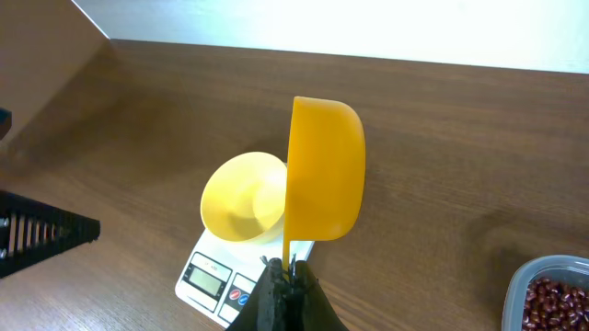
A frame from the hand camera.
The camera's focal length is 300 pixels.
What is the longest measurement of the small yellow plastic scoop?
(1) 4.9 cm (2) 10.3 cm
1
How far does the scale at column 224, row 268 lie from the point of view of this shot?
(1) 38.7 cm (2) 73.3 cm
1
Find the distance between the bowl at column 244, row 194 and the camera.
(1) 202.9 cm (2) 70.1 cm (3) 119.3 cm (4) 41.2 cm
4
